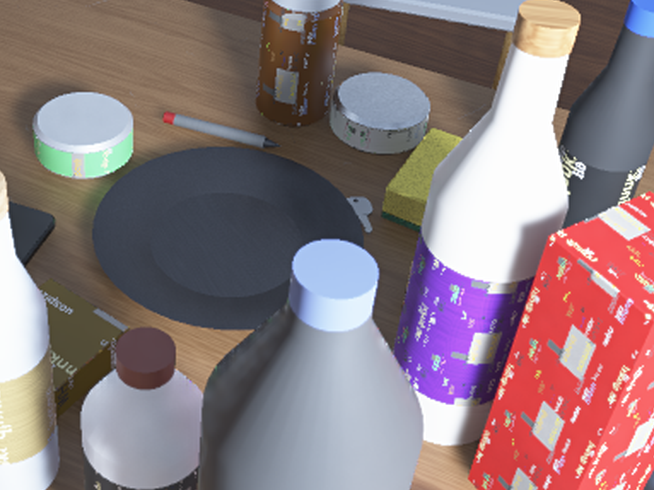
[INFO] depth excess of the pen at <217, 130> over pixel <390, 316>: 130 millimeters
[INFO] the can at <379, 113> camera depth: 925 millimeters
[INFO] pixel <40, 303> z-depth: 568 millimeters
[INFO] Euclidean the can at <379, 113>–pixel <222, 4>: 1949 millimeters
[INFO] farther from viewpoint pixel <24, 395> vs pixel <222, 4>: pixel <222, 4>
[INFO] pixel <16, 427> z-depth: 595 millimeters
